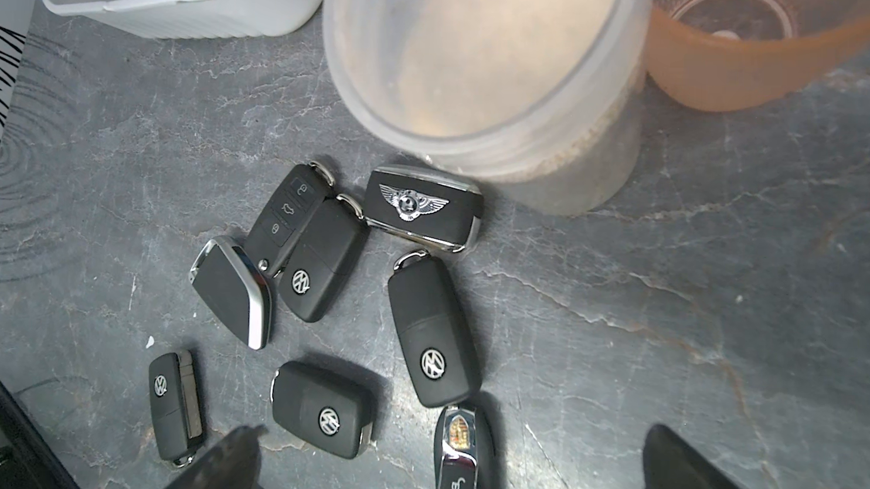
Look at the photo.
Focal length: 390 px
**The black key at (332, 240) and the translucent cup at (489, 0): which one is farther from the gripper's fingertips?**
black key

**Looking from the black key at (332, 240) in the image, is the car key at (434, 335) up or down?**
down

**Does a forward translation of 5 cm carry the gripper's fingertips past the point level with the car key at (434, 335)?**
no

